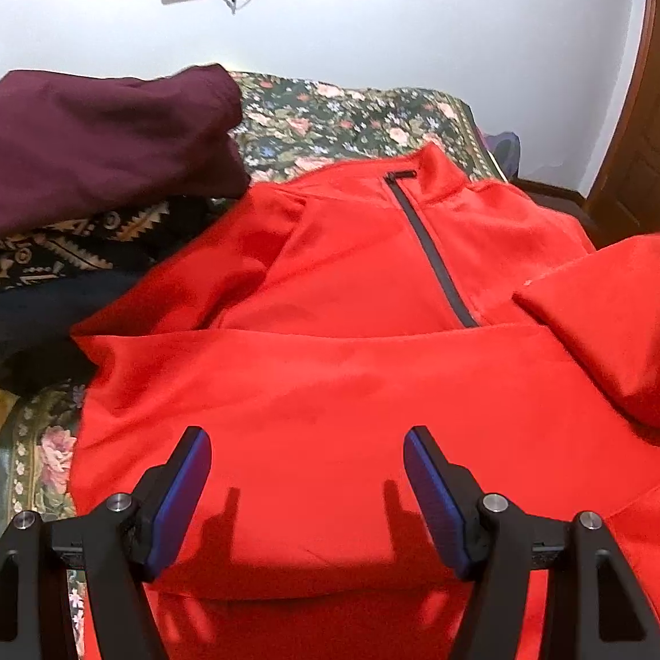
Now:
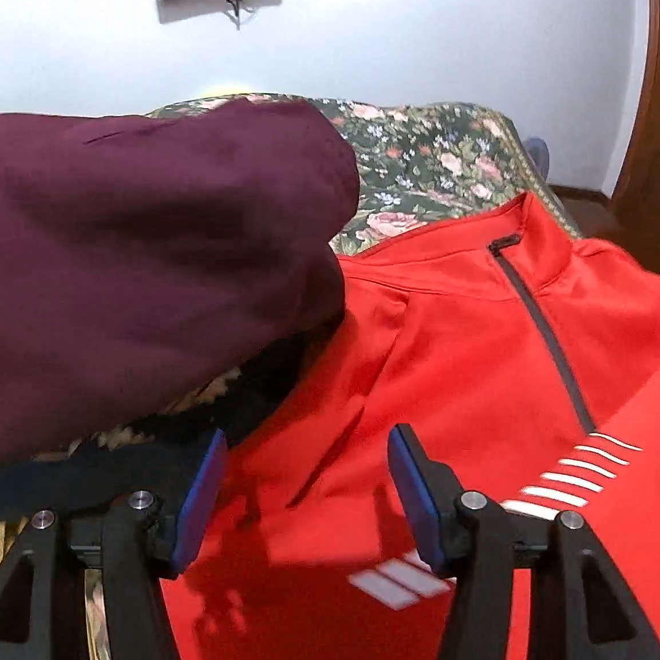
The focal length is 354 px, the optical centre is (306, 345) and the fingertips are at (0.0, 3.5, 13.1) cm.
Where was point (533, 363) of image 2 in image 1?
[405, 250]
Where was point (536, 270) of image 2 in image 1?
[423, 193]
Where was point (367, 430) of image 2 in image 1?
[265, 288]
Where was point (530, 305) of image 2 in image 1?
[410, 214]
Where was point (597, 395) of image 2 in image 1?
[466, 278]
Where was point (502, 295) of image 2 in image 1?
[386, 205]
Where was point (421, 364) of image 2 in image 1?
[312, 247]
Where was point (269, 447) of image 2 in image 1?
[174, 268]
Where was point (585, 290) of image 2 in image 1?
[468, 209]
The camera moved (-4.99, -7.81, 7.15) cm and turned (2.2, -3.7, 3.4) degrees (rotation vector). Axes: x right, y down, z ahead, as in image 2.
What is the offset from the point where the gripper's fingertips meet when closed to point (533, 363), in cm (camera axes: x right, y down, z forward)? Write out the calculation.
Match in image 1: (405, 250)
Lens distortion: too large to triangulate
Depth by eye ≈ 18.3 cm
Right of the camera ≈ 13.8 cm
Down from the camera ≈ 1.1 cm
Offset = (right, down, depth) − fingertips = (13.8, 1.1, 18.3) − (0.0, 3.5, 13.1) = (13.8, -2.4, 5.2) cm
Between the fingers? no
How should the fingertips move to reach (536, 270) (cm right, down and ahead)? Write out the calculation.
Match in image 1: (423, 193)
Lens distortion: too large to triangulate
Depth by eye ≈ 21.2 cm
Right of the camera ≈ 16.6 cm
Down from the camera ≈ -5.4 cm
Offset = (right, down, depth) − fingertips = (16.6, -5.4, 21.2) − (0.0, 3.5, 13.1) = (16.6, -8.9, 8.1) cm
Between the fingers? no
